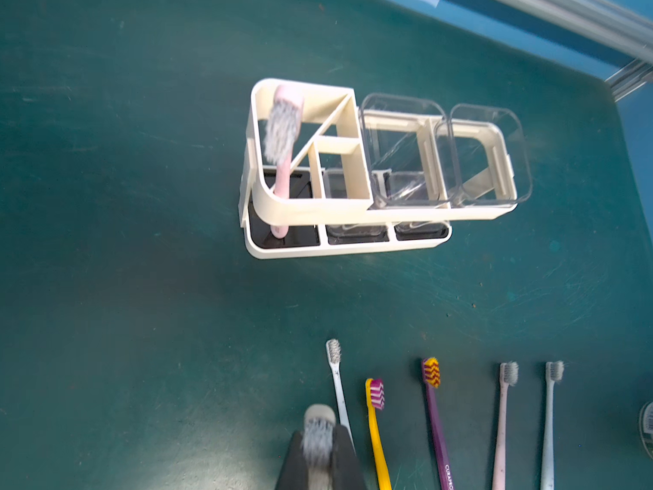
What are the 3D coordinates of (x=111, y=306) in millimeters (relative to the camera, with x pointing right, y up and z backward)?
(-170, -46, -219)

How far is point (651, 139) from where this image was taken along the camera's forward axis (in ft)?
1.69

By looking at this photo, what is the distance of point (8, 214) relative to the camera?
0.698ft

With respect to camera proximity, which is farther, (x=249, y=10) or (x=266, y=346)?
(x=249, y=10)

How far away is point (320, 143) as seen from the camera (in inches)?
7.47

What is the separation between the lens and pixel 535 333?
0.36 m

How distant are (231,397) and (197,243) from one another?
12.7 cm

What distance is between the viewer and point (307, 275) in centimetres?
27.9

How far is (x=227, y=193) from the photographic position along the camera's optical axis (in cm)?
27.4

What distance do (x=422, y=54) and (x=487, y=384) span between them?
0.40 metres

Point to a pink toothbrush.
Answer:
[282,137]

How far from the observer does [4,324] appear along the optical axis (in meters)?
0.19

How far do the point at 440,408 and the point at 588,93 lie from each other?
566 millimetres

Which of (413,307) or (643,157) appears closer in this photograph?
(413,307)

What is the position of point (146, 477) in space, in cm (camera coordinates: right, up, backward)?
(-13.4, -16.1, -19.6)

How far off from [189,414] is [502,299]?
0.36 m

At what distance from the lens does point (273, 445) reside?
0.23 meters

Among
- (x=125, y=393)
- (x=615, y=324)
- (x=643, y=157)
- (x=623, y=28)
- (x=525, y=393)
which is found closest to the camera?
(x=125, y=393)
